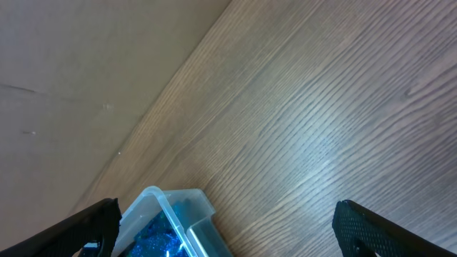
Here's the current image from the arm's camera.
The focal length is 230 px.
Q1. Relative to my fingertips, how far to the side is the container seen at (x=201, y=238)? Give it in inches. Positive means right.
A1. -1.8

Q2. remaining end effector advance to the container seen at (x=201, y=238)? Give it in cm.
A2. 20.8

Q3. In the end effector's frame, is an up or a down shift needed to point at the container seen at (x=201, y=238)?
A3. down

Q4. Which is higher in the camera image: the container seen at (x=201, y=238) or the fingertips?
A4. the fingertips

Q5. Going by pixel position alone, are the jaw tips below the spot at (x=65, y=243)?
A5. no

